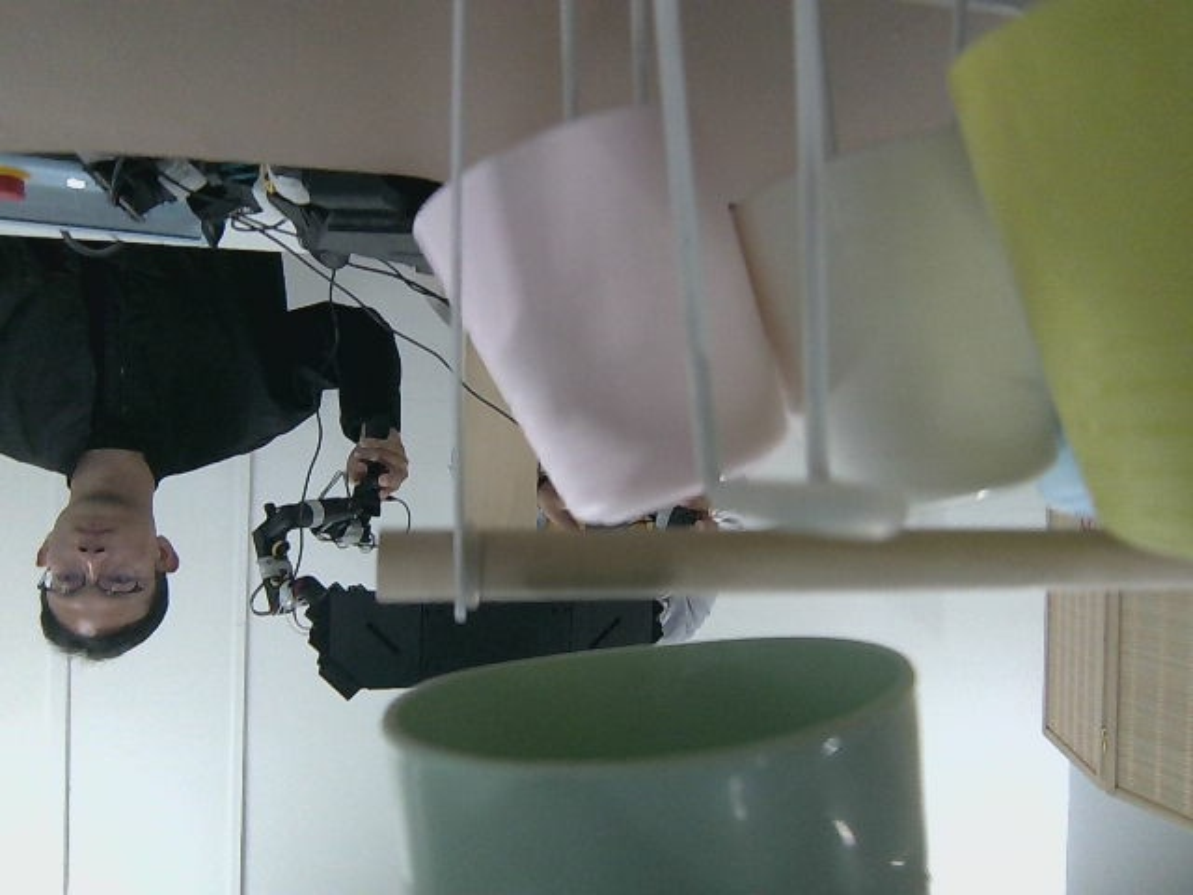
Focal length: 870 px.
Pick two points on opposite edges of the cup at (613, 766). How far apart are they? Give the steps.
Actual size ≈ 7.5 cm
Edges: (396, 766), (918, 766)
Size in the image = 918 − 396 = 522 px
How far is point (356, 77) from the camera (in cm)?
42.7
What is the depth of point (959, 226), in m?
0.178
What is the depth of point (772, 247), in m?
0.195
